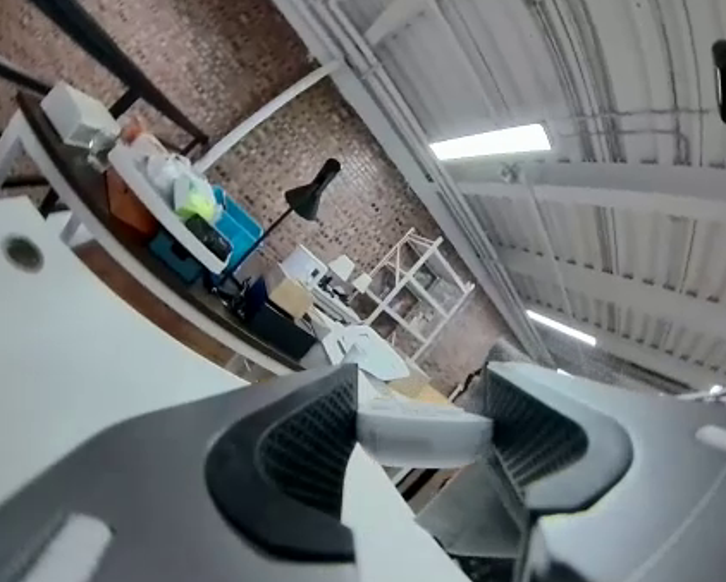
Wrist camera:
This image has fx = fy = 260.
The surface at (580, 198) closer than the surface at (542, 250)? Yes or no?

yes

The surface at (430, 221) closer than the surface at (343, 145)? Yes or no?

no

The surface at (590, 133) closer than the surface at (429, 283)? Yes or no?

yes

